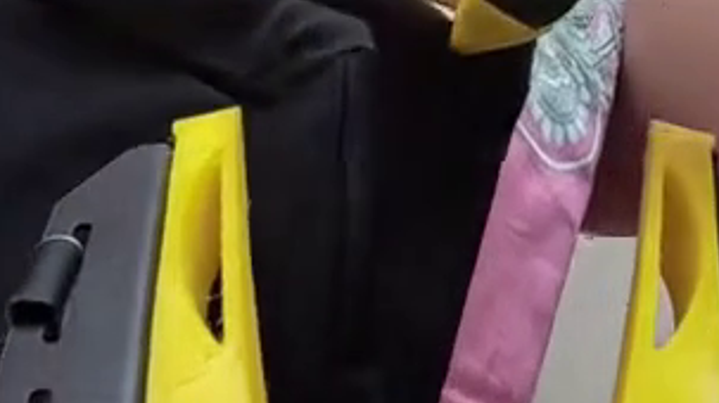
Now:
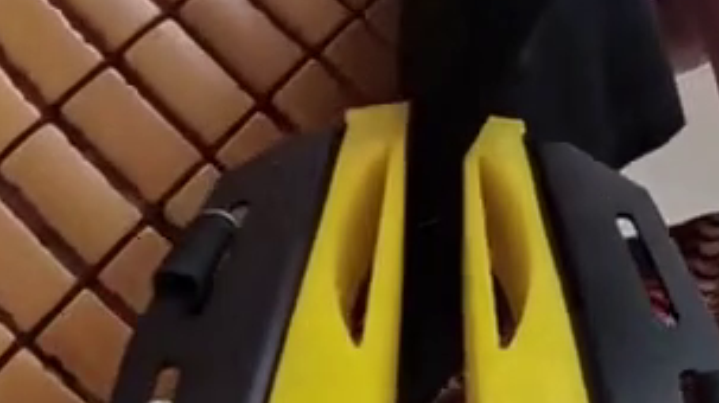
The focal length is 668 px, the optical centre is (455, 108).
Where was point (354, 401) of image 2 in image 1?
moved
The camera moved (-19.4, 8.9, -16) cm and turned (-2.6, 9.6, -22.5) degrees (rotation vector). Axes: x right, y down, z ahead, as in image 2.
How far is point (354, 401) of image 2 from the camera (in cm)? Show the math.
Match in image 1: it moved, so can't triangulate
Depth ≈ 7.1 cm
